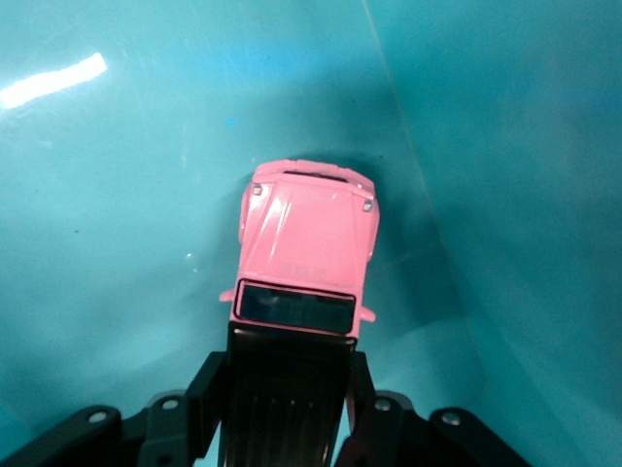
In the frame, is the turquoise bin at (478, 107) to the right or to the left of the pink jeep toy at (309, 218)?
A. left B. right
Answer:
B
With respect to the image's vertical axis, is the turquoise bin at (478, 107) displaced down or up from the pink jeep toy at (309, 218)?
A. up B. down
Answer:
A
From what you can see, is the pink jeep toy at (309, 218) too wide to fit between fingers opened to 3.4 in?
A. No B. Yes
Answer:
A
